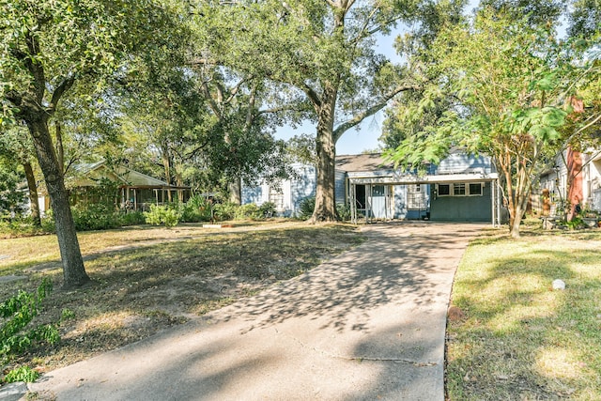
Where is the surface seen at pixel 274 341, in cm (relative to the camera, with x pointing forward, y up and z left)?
(379, -153, 28)

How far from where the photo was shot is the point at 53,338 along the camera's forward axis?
11.0 feet

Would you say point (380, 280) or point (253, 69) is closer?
point (380, 280)

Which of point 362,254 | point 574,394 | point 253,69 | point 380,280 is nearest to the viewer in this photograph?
point 574,394

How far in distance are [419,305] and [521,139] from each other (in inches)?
315

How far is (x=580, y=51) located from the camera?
8.07m

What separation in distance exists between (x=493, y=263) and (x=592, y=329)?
332 cm

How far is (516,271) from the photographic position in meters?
5.75

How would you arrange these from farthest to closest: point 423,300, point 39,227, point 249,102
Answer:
point 249,102
point 39,227
point 423,300

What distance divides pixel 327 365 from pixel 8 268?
26.2 feet

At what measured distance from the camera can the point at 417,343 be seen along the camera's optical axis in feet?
11.6

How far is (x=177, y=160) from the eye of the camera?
29656mm

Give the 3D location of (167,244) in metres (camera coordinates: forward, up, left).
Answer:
(9.87, -1.25, 3.77)

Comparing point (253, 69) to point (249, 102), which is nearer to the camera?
point (253, 69)

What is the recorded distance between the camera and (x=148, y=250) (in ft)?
29.3

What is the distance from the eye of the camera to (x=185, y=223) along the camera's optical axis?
1952cm

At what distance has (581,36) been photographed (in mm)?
7523

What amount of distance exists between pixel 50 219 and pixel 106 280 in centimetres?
1154

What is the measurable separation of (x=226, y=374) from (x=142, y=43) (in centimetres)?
576

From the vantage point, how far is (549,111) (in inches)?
220

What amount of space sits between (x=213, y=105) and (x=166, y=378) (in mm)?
18359

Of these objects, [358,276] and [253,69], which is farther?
[253,69]

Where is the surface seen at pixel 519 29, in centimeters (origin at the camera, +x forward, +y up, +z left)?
(923, 454, -582)
